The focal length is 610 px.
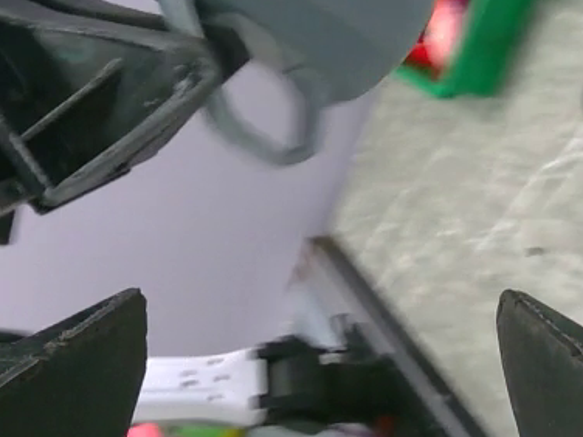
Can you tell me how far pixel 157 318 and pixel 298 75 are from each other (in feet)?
2.385

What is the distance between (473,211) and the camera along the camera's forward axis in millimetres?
571

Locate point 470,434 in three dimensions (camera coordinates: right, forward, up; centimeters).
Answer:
(15.7, 52.1, -19.0)

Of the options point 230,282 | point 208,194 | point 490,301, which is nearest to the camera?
point 490,301

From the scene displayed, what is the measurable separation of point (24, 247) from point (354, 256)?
41.8 cm

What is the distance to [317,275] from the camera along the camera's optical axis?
33.69 inches

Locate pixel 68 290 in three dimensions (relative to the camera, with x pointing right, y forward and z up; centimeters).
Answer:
(-29.6, 83.7, -9.7)

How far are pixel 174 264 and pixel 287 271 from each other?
0.166 meters

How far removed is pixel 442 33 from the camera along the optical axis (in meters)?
0.568

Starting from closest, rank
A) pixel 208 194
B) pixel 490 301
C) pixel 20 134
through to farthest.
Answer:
pixel 20 134, pixel 490 301, pixel 208 194

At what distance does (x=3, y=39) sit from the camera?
0.730 feet

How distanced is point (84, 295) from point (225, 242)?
0.660 ft

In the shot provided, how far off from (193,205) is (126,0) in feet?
0.874

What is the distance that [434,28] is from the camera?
0.583 meters

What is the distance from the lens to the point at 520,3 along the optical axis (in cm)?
53.7

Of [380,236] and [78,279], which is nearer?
[380,236]

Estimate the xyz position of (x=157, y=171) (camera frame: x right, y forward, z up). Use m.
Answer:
(-0.171, 0.801, 0.061)

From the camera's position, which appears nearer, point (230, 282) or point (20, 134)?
point (20, 134)

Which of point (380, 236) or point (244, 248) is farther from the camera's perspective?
point (244, 248)

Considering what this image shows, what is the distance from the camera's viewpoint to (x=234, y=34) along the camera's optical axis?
20.0cm

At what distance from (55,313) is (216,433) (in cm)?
39.0

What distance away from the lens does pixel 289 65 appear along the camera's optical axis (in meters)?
0.213

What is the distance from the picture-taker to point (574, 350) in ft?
0.317
